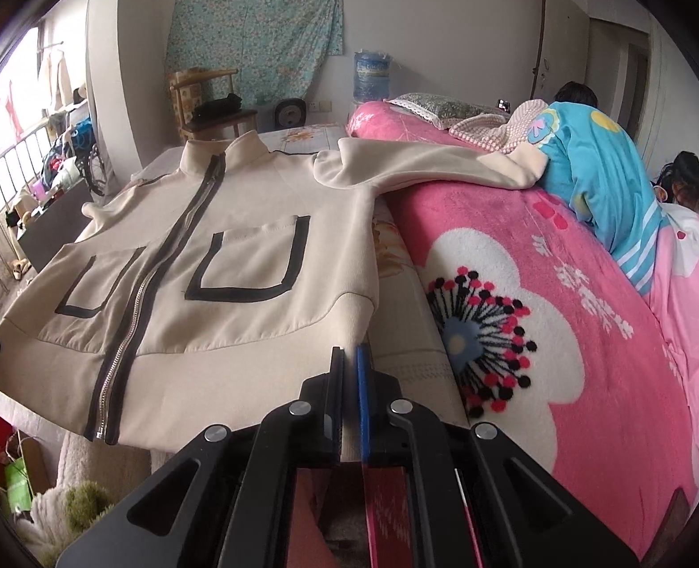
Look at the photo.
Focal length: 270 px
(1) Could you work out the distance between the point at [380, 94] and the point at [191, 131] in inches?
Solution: 48.9
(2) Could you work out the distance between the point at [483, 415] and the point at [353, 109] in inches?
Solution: 79.3
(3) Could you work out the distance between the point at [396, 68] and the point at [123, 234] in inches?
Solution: 81.2
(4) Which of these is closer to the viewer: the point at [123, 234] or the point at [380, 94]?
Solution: point at [123, 234]
